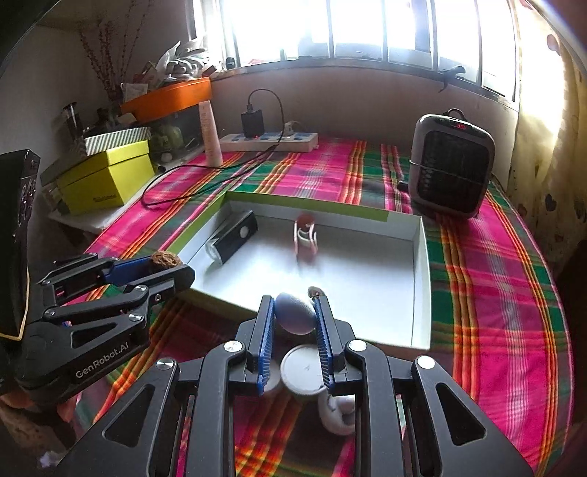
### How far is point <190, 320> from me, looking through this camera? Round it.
Point <190, 320> sits about 19 centimeters away.

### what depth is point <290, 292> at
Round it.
11 centimeters or so.

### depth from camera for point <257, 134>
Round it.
I'd estimate 50 centimeters.

